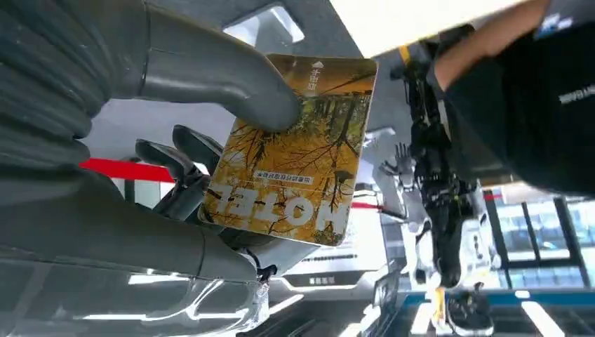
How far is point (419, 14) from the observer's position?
41.4cm

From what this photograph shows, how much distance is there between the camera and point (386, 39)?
459 mm

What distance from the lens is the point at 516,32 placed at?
67.2cm

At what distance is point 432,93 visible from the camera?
219.1 centimetres

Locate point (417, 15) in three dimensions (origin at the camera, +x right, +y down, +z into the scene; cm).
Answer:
(16.4, -21.4, 41.4)

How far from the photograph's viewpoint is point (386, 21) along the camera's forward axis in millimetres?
419

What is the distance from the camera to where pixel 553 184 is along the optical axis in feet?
2.199

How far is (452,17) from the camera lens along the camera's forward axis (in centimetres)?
42.4

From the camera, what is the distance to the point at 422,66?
2.195 meters

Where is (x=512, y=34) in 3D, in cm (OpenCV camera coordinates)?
(48.5, -30.9, 67.8)
